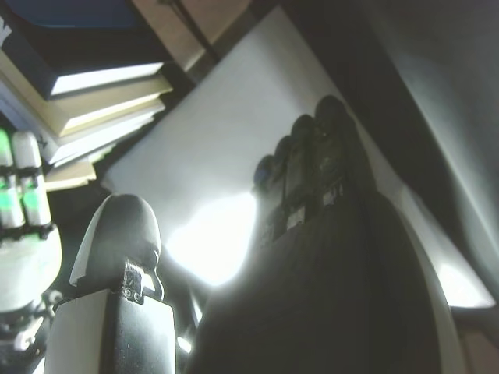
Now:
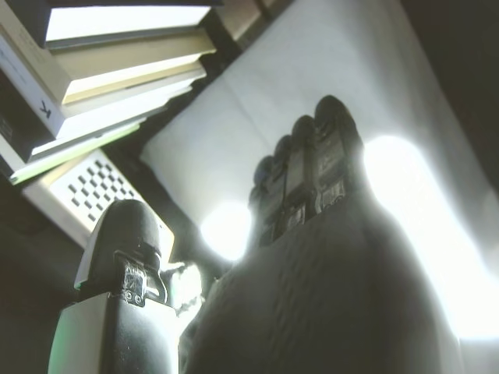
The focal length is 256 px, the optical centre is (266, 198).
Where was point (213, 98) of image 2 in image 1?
[170, 126]
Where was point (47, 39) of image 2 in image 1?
[52, 94]
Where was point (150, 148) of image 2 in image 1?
[111, 174]
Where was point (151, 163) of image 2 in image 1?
[112, 187]
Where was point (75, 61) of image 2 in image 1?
[70, 106]
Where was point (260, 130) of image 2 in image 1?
[213, 150]
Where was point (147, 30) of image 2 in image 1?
[119, 80]
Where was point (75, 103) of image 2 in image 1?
[67, 135]
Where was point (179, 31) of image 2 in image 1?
[142, 78]
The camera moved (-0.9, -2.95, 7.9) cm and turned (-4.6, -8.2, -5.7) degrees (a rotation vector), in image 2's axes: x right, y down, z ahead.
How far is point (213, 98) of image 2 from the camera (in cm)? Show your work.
Match in image 1: (170, 126)
Lens distortion: small
Corrected for the turn = (170, 126) rotated by (4.6, 8.2, 5.7) degrees = (216, 99)
Shift in x = 216 − 213 = 3 px, too small to triangulate
Estimated depth ≈ 41.2 cm
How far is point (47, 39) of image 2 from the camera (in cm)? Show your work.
Match in image 1: (52, 94)
Lens distortion: too large to triangulate
Estimated depth ≈ 14.3 cm
